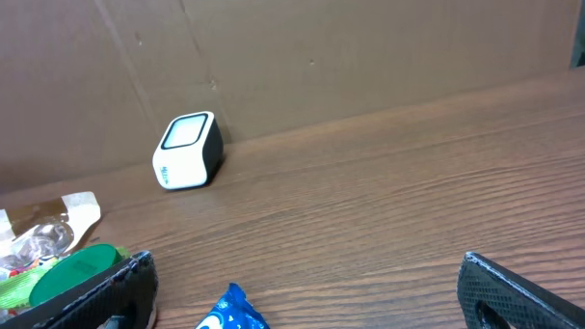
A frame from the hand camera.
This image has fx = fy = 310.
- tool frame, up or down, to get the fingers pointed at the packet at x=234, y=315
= down
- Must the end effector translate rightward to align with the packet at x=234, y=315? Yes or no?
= no
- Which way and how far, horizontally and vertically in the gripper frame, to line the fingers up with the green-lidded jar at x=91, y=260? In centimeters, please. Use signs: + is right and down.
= [-18.8, 12.5]
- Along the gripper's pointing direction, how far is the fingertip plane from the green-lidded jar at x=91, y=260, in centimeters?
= 13.3
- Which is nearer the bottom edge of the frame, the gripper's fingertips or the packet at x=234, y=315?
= the packet at x=234, y=315
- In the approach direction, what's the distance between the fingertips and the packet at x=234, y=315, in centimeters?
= 9.9
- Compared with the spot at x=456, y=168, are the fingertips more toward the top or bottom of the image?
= bottom
